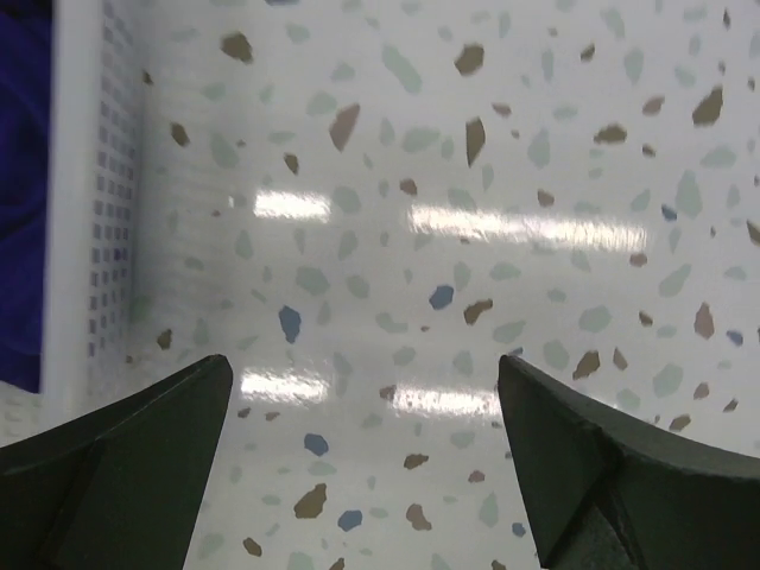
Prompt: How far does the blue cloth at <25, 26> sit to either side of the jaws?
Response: left by 16.8 centimetres

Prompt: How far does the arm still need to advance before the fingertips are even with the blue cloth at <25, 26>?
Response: 16.6 centimetres

